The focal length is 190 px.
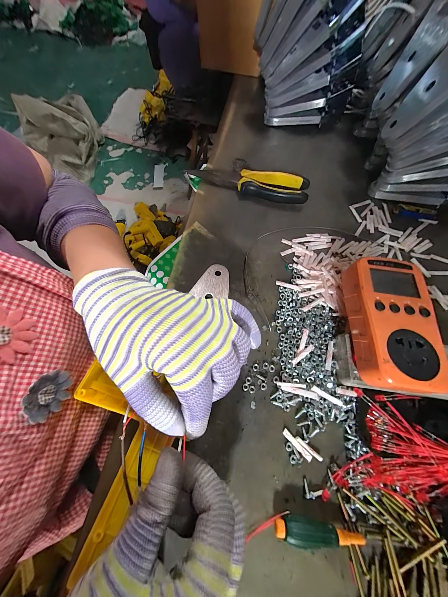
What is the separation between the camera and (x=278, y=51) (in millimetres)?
293

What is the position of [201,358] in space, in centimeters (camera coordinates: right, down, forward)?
(-1.4, 3.8, 12.3)

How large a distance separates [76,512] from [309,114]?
0.669 m

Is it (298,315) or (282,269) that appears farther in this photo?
(282,269)

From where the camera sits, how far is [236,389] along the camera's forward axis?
21.3 cm

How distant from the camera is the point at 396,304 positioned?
0.180 meters

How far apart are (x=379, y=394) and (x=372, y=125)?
442mm

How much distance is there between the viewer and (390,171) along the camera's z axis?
0.270 meters

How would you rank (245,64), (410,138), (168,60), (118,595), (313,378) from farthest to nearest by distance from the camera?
(168,60)
(245,64)
(410,138)
(313,378)
(118,595)

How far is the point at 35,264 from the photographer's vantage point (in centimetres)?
16.3

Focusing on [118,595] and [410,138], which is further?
[410,138]

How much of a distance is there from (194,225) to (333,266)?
20.3 cm

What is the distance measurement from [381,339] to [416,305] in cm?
5.4

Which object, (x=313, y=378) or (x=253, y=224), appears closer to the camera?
(x=313, y=378)

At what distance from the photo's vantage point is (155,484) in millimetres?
125

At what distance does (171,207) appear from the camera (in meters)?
1.300

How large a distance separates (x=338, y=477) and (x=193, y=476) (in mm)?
152

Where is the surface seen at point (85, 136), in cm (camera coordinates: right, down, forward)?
(-83.1, -97.7, 115.7)

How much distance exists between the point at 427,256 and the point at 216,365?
0.341 m

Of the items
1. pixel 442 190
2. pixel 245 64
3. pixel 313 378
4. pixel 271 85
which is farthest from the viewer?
pixel 245 64

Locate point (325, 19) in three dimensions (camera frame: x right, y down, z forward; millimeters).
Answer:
(135, -370, 255)

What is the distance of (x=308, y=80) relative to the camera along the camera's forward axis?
0.303 meters

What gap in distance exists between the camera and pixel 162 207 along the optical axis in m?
1.293
